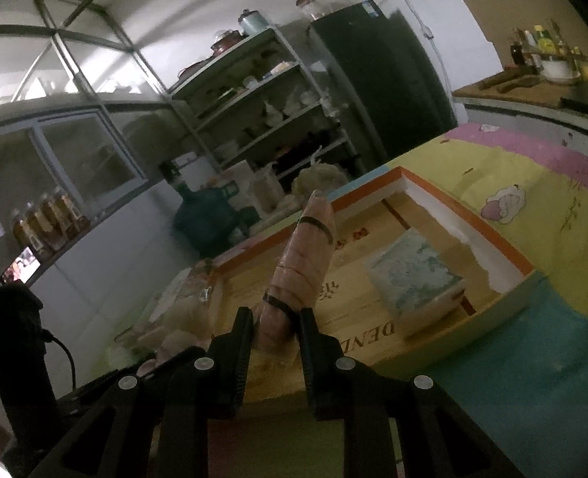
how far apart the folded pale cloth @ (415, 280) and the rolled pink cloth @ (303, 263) 8.1 centimetres
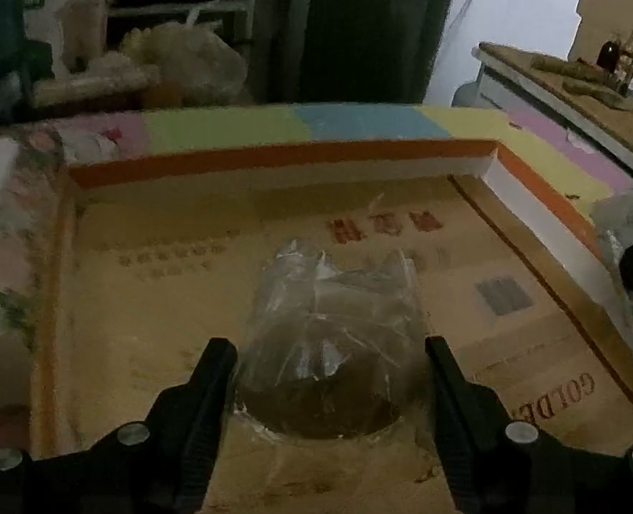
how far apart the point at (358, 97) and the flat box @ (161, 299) 194.5 centimetres
